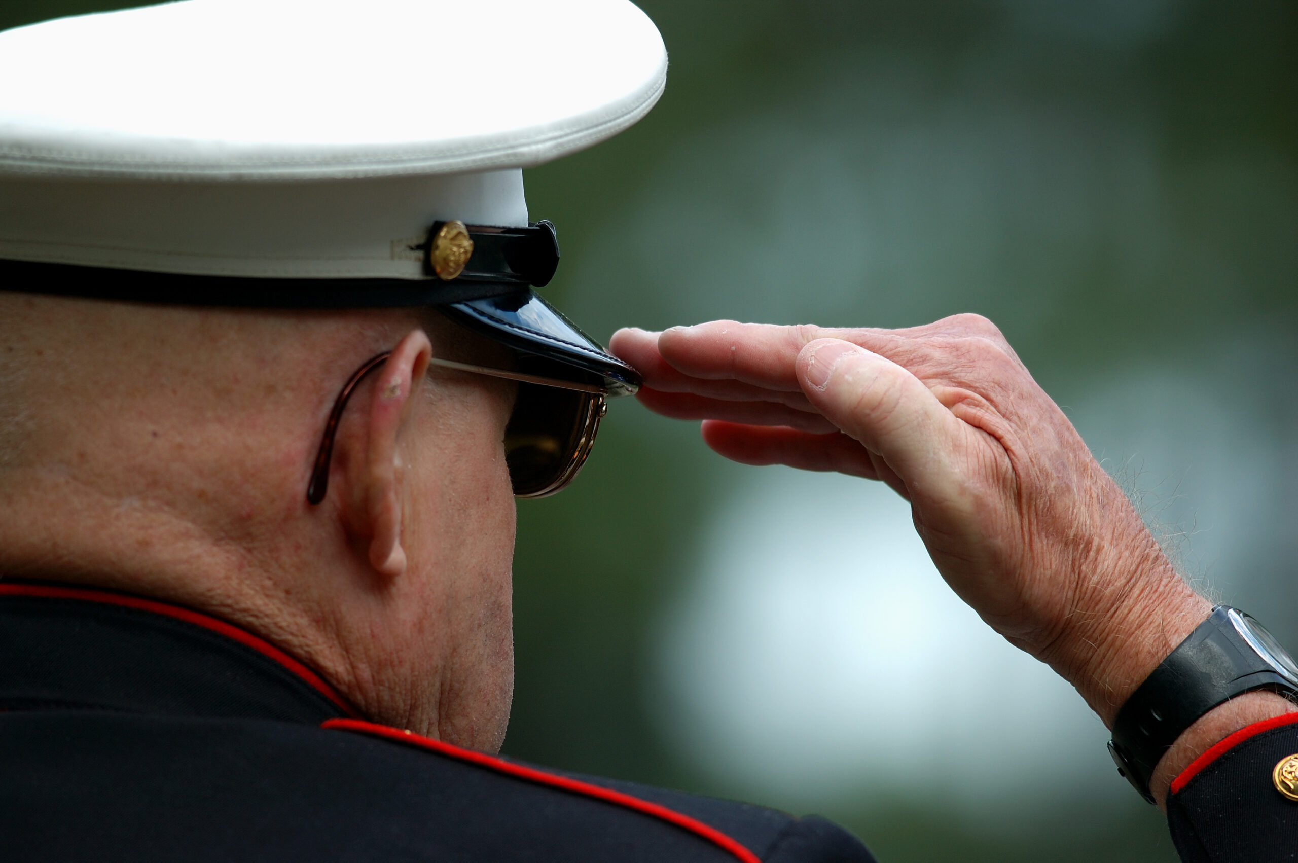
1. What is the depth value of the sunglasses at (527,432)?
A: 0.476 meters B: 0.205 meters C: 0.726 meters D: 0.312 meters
A
